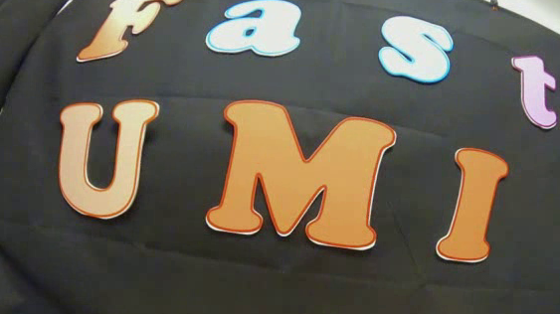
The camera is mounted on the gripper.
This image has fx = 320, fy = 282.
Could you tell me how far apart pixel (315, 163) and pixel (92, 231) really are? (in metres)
Around 0.587 metres.
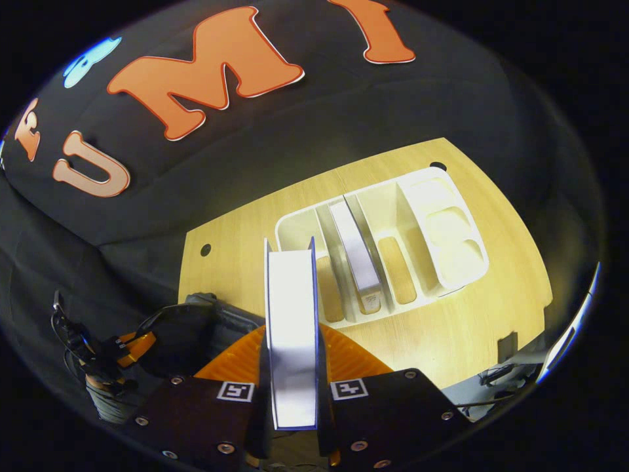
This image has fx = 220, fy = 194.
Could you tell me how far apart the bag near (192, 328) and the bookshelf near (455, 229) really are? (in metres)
Around 0.626 metres.
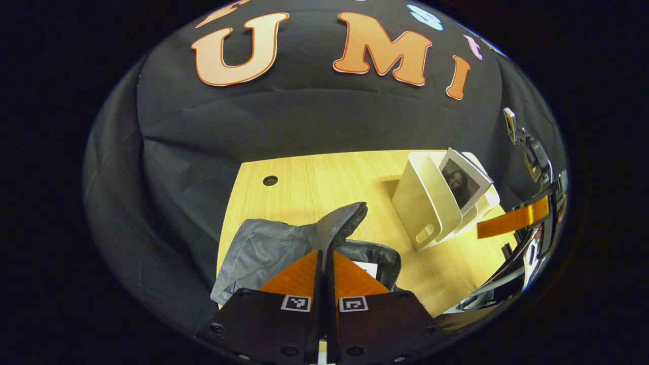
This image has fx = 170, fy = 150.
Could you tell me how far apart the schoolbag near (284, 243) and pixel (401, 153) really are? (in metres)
Around 0.716 metres.
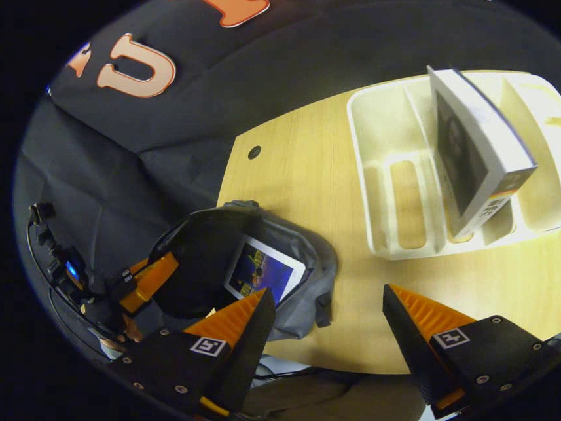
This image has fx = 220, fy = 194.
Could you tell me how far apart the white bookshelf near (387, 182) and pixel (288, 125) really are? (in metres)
Around 0.406 metres.
